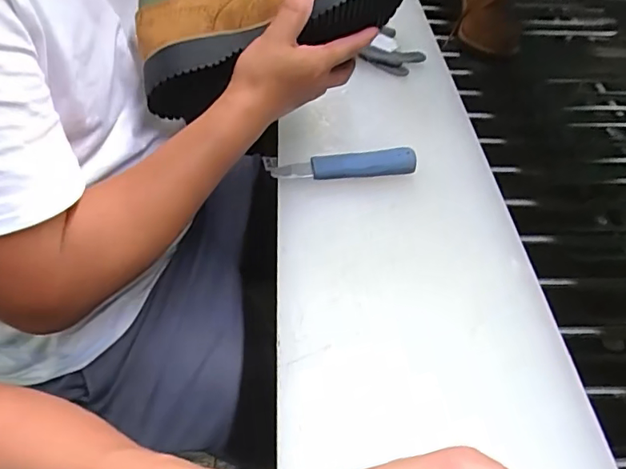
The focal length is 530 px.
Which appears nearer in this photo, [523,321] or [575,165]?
[523,321]

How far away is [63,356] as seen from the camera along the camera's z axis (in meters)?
0.55

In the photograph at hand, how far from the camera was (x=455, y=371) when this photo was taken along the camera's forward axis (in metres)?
0.45

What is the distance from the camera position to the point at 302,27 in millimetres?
467

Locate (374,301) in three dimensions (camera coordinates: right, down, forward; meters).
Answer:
(0.055, 0.060, 0.481)

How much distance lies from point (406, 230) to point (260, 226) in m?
0.33

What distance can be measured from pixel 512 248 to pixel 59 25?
440 millimetres

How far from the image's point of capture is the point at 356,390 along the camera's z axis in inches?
16.63

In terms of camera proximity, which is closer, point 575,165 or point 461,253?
point 461,253

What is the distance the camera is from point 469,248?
0.52 meters

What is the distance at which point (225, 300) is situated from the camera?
610 mm

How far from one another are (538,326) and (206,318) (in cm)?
34.3

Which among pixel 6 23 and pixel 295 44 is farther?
pixel 295 44

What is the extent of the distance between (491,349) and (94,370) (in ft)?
1.30

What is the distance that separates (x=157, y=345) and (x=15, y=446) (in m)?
0.28

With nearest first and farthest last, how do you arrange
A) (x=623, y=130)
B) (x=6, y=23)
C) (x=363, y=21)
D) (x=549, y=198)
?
1. (x=6, y=23)
2. (x=363, y=21)
3. (x=549, y=198)
4. (x=623, y=130)

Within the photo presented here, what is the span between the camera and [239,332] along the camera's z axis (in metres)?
0.62

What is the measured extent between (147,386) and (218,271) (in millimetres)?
145

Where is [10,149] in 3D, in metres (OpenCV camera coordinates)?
(-0.198, -0.056, 0.348)

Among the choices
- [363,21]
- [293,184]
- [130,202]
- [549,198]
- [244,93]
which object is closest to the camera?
[130,202]

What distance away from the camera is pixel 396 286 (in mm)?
497

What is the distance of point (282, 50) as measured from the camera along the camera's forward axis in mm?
469

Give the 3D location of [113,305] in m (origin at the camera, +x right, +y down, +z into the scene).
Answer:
(-0.215, 0.076, 0.572)
